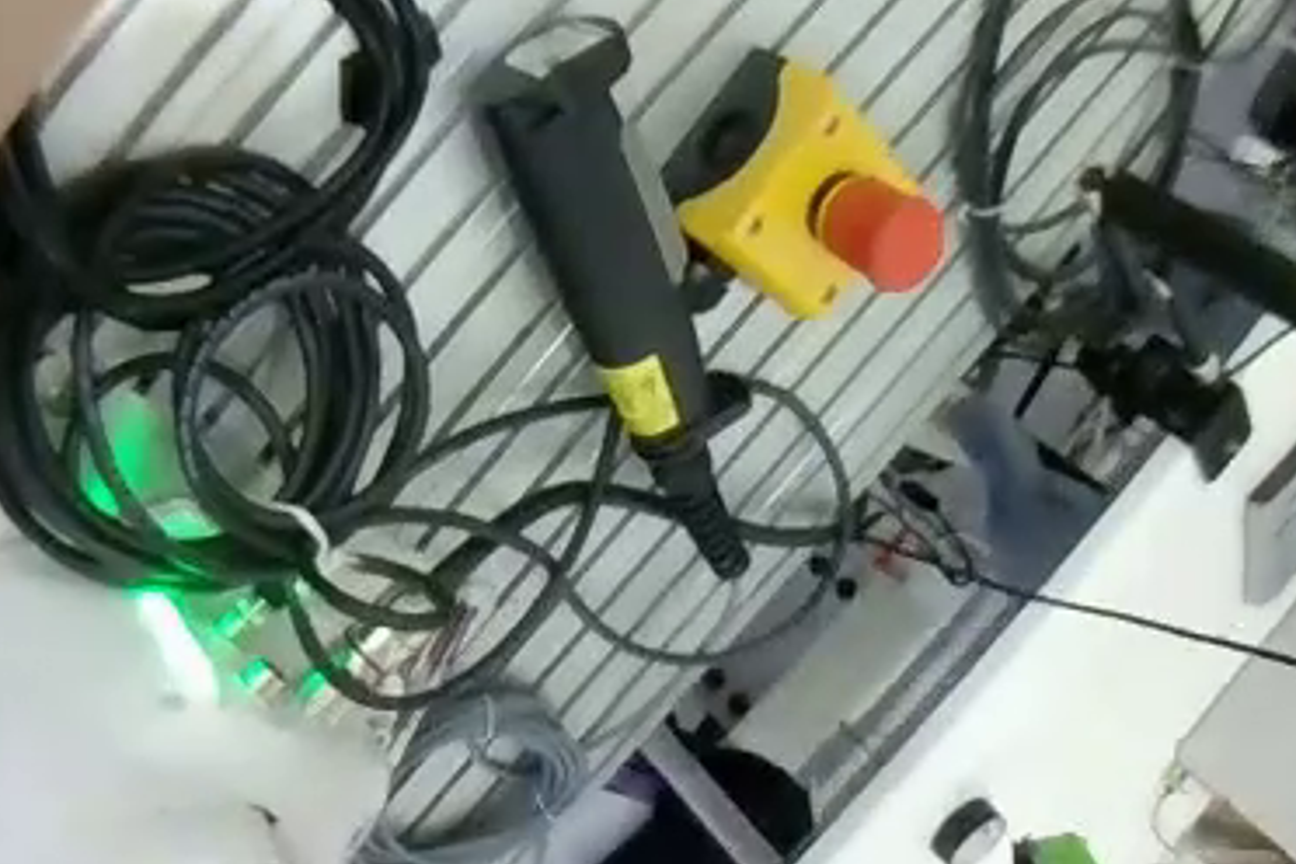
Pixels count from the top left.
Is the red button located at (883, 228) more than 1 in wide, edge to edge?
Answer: yes
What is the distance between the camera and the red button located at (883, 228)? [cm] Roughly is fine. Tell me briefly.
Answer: The red button located at (883, 228) lies at roughly 45 cm from the camera.
